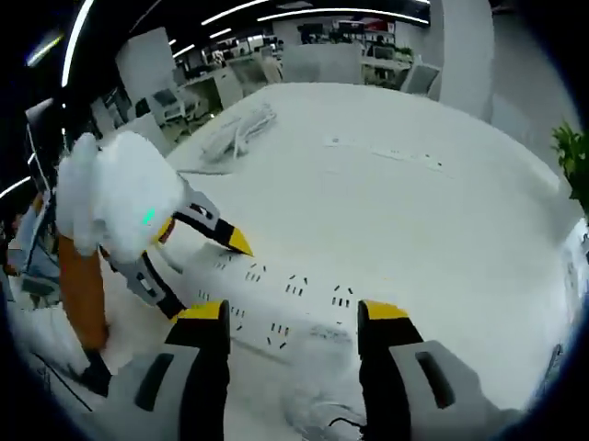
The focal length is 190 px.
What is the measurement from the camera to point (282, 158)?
0.359m

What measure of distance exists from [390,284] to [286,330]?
0.401 feet

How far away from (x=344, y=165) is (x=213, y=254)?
25.3cm

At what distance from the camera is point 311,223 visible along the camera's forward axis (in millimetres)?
257

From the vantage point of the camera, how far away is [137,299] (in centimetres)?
21.0

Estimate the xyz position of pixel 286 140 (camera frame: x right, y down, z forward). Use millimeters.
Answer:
(-17, -178, 404)

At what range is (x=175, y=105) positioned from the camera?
204.6cm

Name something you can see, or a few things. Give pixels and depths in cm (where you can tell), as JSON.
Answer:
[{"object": "broad white desk", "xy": [443, 211], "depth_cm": 23.5}, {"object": "loose white coiled cable", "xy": [240, 124]}]

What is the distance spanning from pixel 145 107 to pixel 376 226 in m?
3.654

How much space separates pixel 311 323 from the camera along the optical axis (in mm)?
162

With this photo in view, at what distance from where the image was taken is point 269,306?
0.174 meters

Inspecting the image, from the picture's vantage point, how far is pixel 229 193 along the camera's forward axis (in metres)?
0.319

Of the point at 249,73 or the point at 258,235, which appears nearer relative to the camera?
the point at 258,235

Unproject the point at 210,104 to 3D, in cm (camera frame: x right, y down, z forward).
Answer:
(-139.4, -193.5, 258.8)

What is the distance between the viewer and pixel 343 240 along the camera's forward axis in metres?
0.234

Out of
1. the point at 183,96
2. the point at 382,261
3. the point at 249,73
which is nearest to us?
the point at 382,261

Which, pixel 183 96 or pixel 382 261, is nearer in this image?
pixel 382 261

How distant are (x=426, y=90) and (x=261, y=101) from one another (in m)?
1.433
